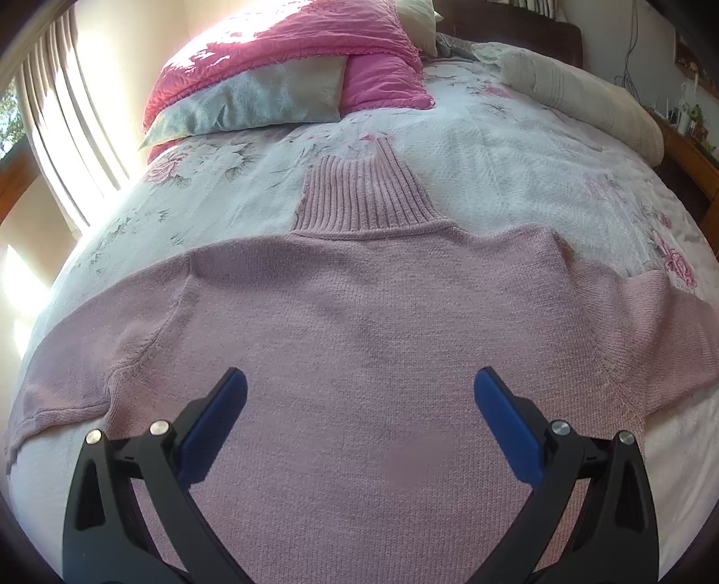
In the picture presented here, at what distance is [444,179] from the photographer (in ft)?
0.923

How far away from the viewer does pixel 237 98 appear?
0.400 meters

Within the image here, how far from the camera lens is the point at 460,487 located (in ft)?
0.406

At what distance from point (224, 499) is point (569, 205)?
428mm

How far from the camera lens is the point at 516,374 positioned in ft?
0.496

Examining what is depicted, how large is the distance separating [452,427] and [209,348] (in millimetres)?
183

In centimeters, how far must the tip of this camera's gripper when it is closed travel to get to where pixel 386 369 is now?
4.5

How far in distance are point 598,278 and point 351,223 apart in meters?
0.244

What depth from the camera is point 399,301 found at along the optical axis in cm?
20.3

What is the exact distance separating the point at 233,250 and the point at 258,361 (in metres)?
0.113

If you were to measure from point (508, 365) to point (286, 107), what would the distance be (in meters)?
0.513

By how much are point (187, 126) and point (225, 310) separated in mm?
478

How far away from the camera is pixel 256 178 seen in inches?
13.47

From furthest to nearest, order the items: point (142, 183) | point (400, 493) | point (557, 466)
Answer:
point (142, 183), point (400, 493), point (557, 466)

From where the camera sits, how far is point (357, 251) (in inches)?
9.15

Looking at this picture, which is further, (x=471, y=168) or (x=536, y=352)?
(x=471, y=168)

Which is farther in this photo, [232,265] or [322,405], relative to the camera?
[232,265]

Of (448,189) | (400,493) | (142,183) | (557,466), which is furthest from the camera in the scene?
(142,183)

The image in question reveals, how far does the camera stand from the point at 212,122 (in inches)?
16.10

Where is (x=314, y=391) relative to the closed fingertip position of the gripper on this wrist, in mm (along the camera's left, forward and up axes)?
(29, 35, -26)

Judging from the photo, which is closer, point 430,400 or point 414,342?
point 430,400

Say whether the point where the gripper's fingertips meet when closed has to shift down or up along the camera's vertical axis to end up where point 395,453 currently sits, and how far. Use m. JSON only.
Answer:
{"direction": "down", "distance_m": 0.058}

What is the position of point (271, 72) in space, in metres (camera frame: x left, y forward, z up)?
(0.181, 0.399, 0.447)

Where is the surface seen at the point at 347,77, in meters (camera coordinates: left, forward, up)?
(0.027, 0.417, 0.425)

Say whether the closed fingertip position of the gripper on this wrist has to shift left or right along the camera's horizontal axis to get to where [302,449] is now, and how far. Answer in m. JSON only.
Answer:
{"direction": "left", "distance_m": 0.035}

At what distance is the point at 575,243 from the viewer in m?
0.215

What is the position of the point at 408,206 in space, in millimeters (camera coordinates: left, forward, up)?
(-44, 247, 82)
